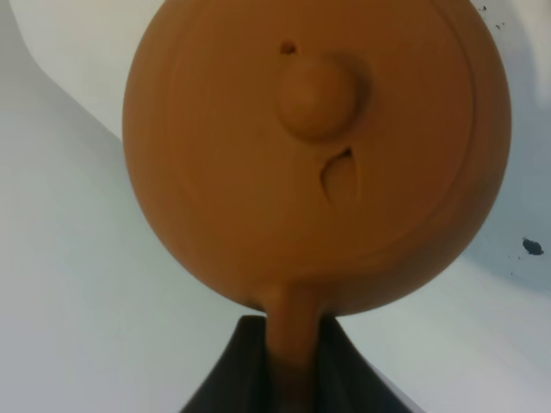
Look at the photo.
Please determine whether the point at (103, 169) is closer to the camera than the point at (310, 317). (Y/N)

N

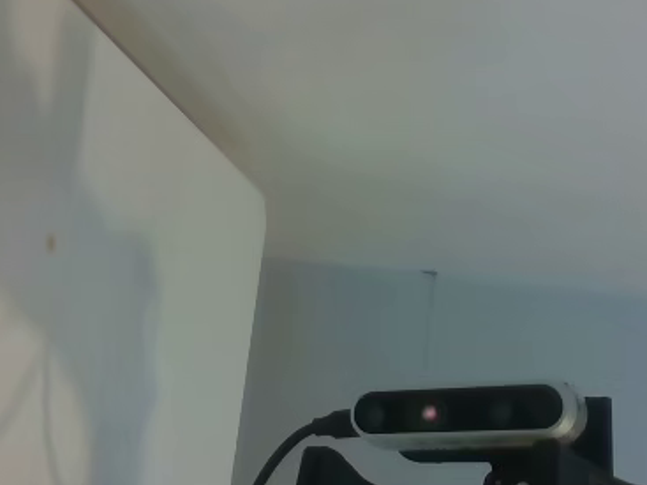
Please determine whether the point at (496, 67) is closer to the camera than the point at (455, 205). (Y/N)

Y

